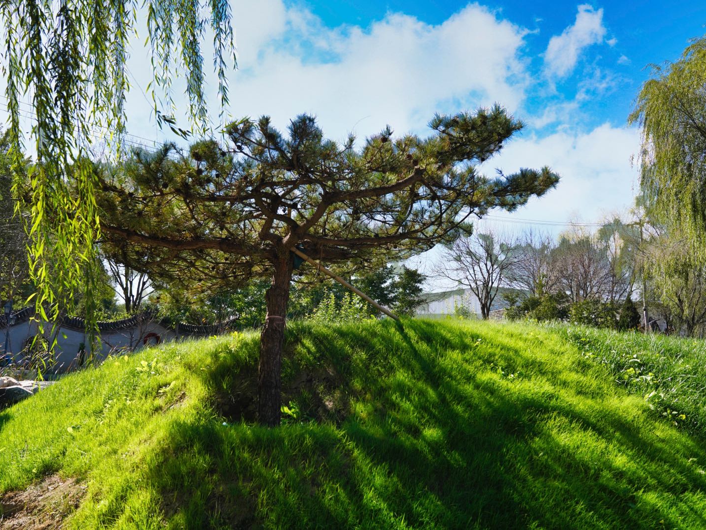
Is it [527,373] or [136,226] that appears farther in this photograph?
[527,373]

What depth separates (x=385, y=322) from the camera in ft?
18.8

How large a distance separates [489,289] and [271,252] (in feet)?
53.5

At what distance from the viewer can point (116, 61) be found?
2.50m

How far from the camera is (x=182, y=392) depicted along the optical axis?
4.16 m

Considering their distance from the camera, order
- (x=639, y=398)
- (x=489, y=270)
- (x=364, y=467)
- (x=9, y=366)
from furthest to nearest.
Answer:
1. (x=489, y=270)
2. (x=9, y=366)
3. (x=639, y=398)
4. (x=364, y=467)

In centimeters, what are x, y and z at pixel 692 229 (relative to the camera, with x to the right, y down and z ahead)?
(700, -74, 855)

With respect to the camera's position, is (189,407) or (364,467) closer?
(364,467)

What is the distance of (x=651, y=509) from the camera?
2.95 metres

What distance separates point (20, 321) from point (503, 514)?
47.2 ft

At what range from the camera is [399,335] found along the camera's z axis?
205 inches

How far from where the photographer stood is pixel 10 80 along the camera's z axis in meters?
1.93

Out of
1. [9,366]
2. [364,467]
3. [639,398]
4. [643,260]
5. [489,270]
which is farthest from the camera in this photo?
[489,270]

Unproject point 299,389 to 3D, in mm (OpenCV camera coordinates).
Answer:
(-599, 1388, 4474)

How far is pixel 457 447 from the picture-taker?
10.7 feet

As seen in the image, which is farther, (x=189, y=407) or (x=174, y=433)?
(x=189, y=407)

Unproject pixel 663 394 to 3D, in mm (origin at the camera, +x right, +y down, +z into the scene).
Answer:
(3335, 1390, 4448)

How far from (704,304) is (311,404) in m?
19.3

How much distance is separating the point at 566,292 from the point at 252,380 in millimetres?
20882

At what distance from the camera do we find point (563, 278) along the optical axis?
2044 cm

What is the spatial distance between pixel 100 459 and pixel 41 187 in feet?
7.99

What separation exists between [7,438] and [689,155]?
1248cm

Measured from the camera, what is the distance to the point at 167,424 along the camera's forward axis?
3265 mm
